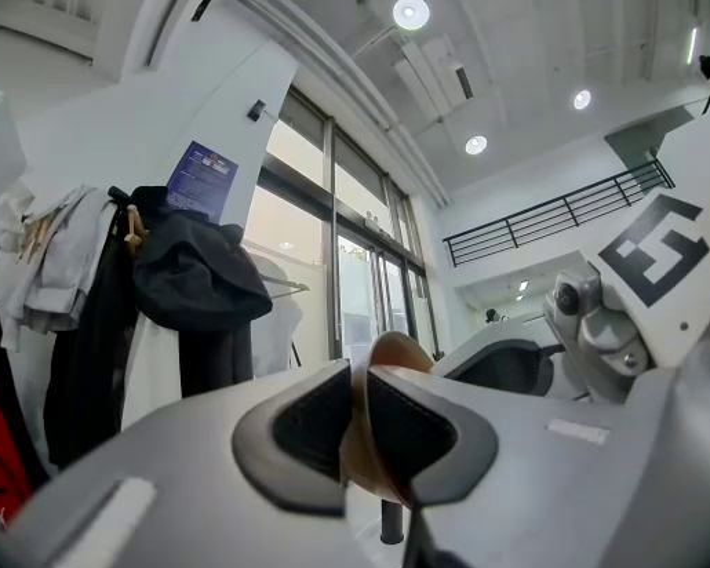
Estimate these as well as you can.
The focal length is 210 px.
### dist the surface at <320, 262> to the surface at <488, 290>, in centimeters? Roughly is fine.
About 510cm

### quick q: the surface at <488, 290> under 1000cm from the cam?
Yes

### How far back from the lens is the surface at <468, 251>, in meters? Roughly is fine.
About 4.85m

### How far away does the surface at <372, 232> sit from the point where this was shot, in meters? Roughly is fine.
About 2.69m

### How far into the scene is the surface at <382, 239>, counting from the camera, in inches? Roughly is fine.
About 113in

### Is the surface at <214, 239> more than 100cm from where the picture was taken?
No

